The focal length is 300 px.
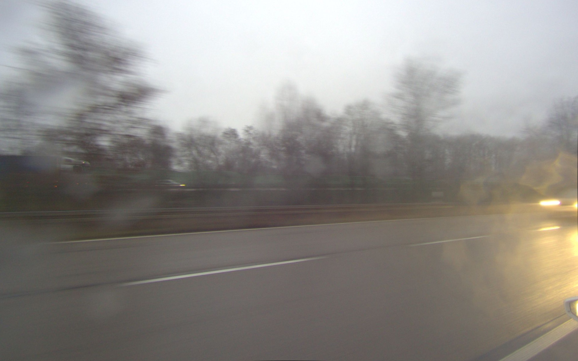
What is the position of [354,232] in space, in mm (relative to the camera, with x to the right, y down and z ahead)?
(1868, 1422, 8793)

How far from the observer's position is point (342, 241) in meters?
7.46

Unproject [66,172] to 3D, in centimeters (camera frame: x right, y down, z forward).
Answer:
(-837, -37, 1106)

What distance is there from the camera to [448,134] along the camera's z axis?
65.0ft

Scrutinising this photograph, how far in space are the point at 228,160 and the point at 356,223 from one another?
20865 mm

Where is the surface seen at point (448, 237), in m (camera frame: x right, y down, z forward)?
(4.41, 1.46, 8.29)

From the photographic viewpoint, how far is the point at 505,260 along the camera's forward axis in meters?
6.01

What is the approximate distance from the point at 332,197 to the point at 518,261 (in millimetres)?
7681

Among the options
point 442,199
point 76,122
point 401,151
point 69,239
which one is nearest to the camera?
point 69,239

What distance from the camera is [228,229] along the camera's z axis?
9.13 metres

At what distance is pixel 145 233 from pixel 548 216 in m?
18.6

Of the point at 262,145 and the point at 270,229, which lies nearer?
the point at 270,229

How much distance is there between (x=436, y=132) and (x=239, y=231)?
16233 mm

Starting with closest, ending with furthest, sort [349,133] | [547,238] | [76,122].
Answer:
[547,238]
[76,122]
[349,133]

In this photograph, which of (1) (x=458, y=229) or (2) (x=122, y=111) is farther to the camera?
(2) (x=122, y=111)

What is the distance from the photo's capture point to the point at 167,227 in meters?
8.80

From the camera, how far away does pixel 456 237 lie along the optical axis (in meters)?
8.19

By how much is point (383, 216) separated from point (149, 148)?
489 inches

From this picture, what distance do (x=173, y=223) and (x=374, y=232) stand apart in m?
6.23

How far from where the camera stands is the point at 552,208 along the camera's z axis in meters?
15.3

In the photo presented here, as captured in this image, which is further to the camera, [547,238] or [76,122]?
[76,122]

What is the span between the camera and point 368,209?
13.8m

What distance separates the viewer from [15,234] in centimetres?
759
